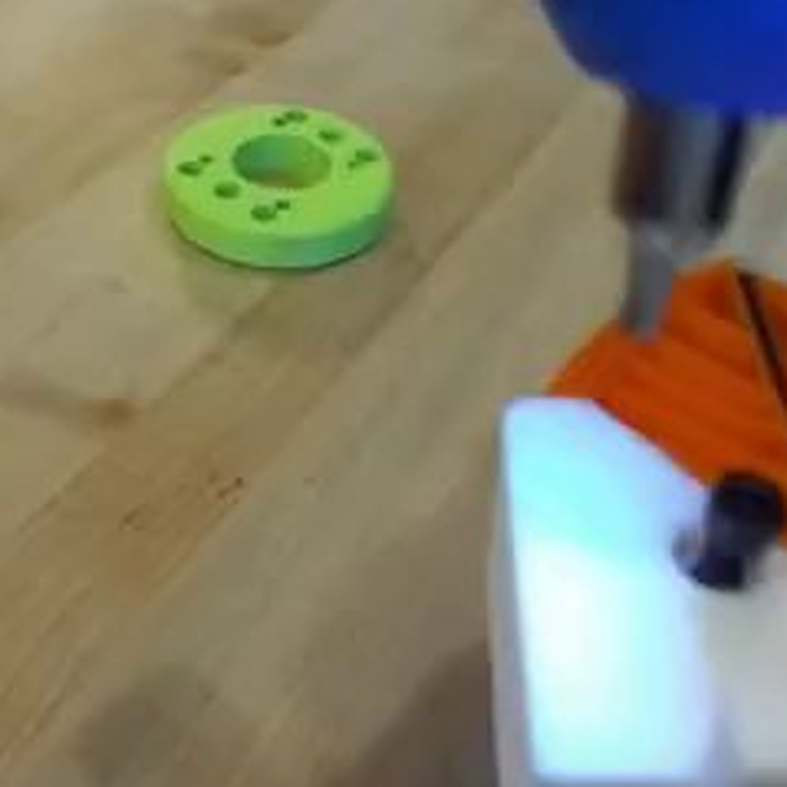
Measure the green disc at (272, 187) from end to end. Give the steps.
Physical size ≈ 8.5 cm
Edge pixels: (166, 187), (393, 187)
Size in the image = 393 − 166 = 227 px
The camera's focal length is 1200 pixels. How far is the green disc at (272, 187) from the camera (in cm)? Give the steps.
Depth = focal length × physical size / size in the image = 1200 × 8.5 / 227 = 44.9 cm
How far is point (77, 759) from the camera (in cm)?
28.9
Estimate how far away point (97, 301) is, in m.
0.417
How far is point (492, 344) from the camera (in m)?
0.428
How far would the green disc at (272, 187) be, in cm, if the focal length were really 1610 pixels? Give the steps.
Depth = focal length × physical size / size in the image = 1610 × 8.5 / 227 = 60.3 cm
